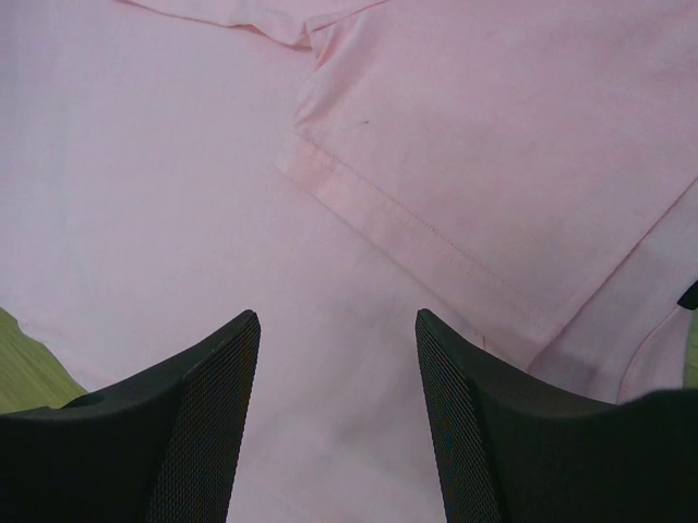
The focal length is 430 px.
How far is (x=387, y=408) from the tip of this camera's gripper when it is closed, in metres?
0.090

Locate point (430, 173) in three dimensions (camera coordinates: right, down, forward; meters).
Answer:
(0.038, -0.044, 0.208)

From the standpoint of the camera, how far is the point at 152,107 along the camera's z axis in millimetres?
294

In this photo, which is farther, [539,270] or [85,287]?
[85,287]

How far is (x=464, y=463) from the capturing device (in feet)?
0.291

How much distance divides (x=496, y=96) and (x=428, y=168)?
44mm

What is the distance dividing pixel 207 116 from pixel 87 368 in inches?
8.38

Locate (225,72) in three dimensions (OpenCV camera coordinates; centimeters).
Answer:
(-7.8, -11.9, 26.5)

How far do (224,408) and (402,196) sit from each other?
138 millimetres

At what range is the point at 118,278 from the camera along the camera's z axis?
0.310 m

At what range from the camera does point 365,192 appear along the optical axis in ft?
0.728

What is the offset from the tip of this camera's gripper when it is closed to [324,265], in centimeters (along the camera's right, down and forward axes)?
(-0.9, -1.9, 8.4)

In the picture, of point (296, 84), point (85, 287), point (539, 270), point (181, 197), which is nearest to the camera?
point (539, 270)

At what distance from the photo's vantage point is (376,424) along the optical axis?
0.722ft

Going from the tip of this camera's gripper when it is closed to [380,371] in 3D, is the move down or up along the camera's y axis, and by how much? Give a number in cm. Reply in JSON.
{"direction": "down", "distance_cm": 3.5}

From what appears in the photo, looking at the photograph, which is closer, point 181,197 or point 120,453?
point 120,453

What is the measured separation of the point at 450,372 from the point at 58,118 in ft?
1.260

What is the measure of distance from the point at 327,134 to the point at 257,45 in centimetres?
7.7

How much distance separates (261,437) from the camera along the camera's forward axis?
253 mm

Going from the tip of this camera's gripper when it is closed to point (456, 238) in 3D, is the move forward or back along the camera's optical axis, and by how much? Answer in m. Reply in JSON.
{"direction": "forward", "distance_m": 0.053}

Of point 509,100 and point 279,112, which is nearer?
point 509,100

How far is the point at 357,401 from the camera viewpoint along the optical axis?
225mm

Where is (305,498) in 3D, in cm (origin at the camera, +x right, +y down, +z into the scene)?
(-2.5, 13.1, 23.9)

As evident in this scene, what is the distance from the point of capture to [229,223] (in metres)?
0.263

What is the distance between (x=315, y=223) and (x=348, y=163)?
0.037m

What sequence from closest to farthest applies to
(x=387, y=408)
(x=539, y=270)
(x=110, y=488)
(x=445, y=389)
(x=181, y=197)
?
(x=110, y=488)
(x=445, y=389)
(x=539, y=270)
(x=387, y=408)
(x=181, y=197)

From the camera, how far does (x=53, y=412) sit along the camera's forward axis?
6.8 centimetres
